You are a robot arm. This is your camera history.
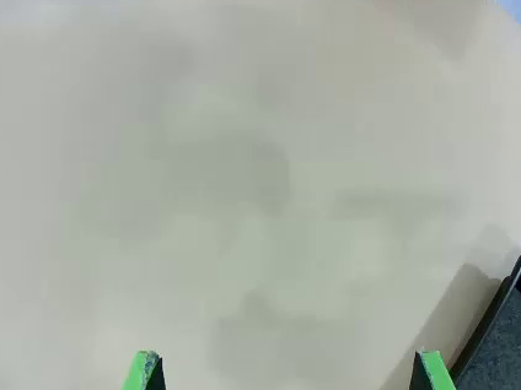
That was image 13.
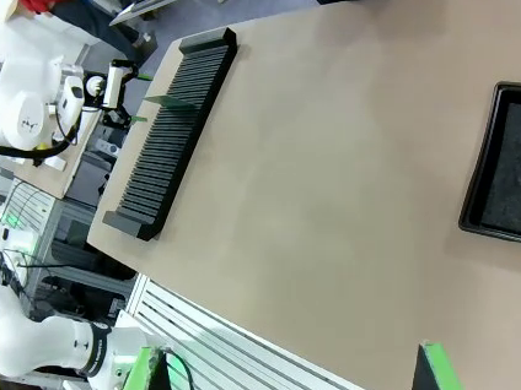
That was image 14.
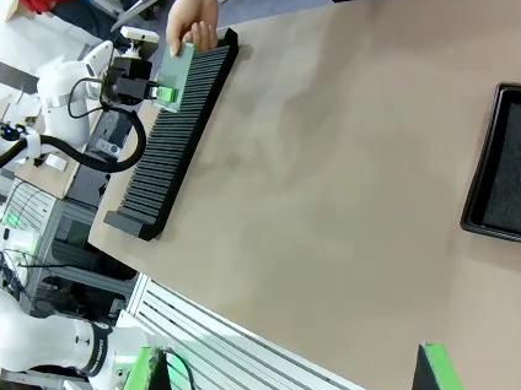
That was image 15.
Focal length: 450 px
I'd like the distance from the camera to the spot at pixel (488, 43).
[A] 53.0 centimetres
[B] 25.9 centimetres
A

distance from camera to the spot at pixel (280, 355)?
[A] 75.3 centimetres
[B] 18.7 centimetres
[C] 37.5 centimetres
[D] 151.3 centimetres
A

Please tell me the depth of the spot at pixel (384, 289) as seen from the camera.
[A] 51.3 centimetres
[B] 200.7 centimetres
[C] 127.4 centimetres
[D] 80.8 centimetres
A

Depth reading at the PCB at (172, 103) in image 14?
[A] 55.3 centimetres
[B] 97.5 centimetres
B

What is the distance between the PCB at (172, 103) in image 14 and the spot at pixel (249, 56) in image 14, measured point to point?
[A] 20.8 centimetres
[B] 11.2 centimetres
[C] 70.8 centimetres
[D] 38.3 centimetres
A

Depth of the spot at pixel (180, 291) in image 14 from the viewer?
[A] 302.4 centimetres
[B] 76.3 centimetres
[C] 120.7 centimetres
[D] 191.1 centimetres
B

